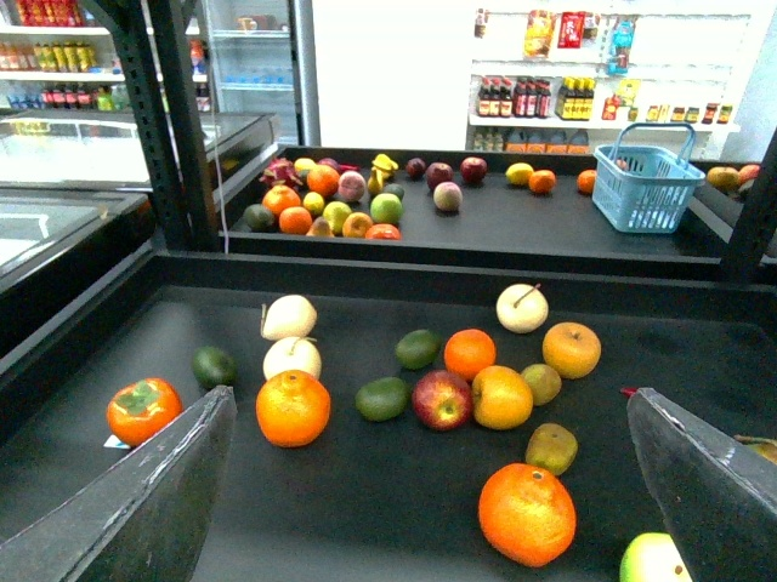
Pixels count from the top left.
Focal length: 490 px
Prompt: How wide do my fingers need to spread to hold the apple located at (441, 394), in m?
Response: 0.08

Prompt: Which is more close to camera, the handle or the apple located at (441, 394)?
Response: apple

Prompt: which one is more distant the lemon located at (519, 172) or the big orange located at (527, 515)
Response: lemon

